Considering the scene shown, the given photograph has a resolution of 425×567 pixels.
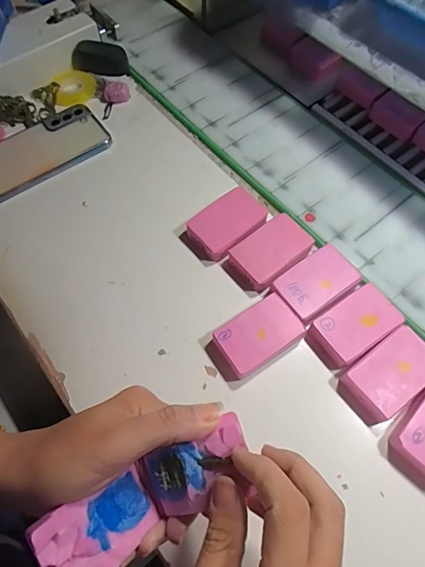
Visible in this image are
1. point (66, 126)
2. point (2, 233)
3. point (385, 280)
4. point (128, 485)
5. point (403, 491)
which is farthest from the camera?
point (66, 126)

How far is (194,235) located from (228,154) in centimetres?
11.1

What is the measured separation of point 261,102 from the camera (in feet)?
1.477

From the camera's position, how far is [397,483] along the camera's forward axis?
285mm

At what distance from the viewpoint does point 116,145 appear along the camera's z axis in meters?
0.433

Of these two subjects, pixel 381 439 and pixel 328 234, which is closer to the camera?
pixel 381 439

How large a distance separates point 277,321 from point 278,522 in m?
0.171

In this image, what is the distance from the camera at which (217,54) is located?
49.8cm

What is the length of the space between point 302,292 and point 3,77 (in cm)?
40.9

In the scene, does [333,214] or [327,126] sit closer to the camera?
[333,214]

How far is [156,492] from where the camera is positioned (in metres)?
0.231

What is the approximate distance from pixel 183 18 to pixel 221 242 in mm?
366

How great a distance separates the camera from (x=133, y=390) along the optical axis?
242 millimetres

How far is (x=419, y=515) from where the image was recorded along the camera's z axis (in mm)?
276

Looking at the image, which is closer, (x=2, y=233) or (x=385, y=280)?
(x=385, y=280)

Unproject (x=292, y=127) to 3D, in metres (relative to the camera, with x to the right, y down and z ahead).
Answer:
(0.089, -0.173, 0.431)

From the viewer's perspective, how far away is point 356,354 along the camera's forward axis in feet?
1.017

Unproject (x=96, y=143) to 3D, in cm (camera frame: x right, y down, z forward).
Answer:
(-12.7, -15.3, 42.5)

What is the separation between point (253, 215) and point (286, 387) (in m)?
0.160

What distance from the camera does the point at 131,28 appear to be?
508mm

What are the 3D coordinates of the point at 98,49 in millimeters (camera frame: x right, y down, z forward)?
(-136, -279, 462)

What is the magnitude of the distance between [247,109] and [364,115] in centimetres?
13.5

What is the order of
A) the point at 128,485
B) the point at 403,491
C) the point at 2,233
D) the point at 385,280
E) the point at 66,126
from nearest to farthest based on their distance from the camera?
the point at 128,485
the point at 403,491
the point at 385,280
the point at 2,233
the point at 66,126
